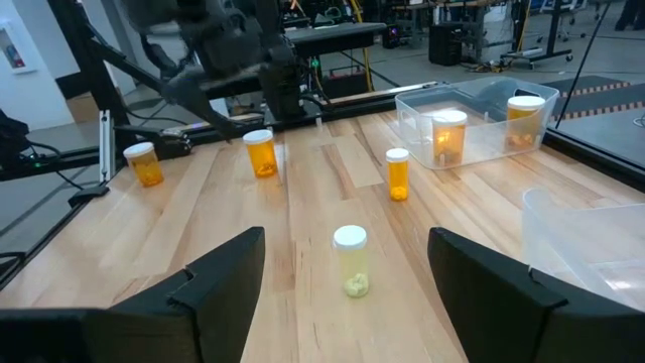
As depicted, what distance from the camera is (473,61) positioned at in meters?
4.224

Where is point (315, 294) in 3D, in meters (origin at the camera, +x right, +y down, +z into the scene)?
(-0.006, 0.102, 0.302)

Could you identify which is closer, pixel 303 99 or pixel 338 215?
pixel 338 215

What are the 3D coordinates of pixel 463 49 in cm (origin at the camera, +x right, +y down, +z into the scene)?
(186.6, -177.0, 432.1)

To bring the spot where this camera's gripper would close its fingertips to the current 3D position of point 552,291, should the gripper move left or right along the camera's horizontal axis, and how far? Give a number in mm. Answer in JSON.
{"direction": "right", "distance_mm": 35}

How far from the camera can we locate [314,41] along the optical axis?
1.133 m

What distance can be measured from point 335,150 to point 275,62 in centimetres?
19.4

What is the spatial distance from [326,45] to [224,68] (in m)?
0.828

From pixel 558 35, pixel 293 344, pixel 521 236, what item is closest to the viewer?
pixel 293 344

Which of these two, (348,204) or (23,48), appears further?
(23,48)

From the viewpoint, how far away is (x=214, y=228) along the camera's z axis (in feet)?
1.392

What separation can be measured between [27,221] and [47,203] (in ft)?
0.905

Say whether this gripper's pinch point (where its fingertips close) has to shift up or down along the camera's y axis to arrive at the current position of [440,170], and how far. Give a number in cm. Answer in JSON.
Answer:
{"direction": "up", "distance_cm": 3.7}

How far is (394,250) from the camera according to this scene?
338 mm

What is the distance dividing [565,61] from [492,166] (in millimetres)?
4618

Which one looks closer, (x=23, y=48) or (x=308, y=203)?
(x=308, y=203)

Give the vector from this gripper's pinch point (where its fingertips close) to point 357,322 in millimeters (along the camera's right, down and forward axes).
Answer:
(18, 96, 161)

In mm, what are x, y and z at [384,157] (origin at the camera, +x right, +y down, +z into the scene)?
(102, -42, 537)

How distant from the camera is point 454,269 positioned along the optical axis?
90 millimetres

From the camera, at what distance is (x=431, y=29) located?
429.9cm

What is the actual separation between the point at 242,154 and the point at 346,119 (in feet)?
0.807

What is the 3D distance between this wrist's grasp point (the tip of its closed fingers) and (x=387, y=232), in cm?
26.6

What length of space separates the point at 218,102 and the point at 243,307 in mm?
1108

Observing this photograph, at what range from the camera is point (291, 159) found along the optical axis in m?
0.585

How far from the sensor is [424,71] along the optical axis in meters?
4.303

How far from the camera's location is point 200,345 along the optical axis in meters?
0.061

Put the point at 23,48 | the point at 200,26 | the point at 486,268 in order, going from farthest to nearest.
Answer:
1. the point at 23,48
2. the point at 200,26
3. the point at 486,268
